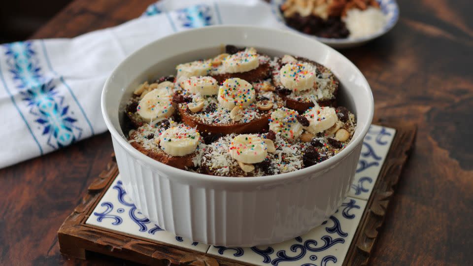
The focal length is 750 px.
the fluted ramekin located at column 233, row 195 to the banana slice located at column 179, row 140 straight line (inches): 3
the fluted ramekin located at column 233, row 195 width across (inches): 8
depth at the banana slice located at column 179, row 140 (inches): 24
